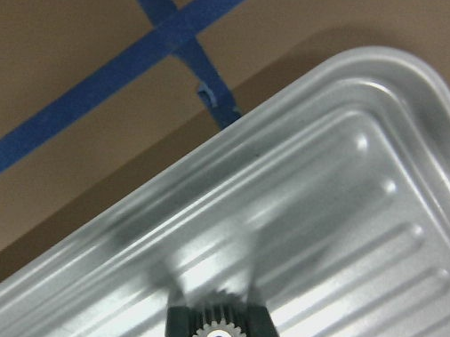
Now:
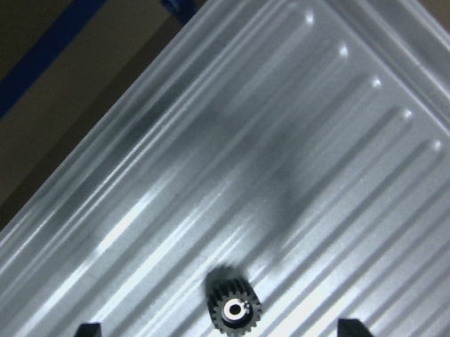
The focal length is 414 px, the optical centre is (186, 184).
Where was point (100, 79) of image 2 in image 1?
[110, 161]
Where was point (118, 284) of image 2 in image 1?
out of view
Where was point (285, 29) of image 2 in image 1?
[331, 154]
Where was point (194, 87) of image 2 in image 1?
[213, 194]
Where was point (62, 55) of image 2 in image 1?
[75, 125]
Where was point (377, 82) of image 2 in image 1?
[421, 233]
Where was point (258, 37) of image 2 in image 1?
[298, 156]
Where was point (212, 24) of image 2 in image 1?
[249, 132]
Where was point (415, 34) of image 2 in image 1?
out of view
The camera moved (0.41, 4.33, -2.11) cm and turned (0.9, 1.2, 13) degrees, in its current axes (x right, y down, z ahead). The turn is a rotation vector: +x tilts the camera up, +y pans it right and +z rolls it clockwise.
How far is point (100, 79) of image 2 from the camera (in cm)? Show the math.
In image 1: (110, 161)
Lens distortion: small
With the camera's turn undone = (110, 161) rotated by (-0.9, -1.2, -13) degrees = (99, 186)
Disparity in y = 186 - 79 = 107 px
Pixels from centre = 186 - 184 = 2 px
Depth = (focal length * move down - pixels from centre * move ahead) / disparity = (414 * 4.33 - 2 * (-2.11)) / 107 = (1792.62 - (-4.22)) / 107 = 1796.84 / 107 = 16.8 cm
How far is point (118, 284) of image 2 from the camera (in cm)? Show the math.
In image 1: out of view, so can't triangulate
Estimated depth ≈ 17.8 cm
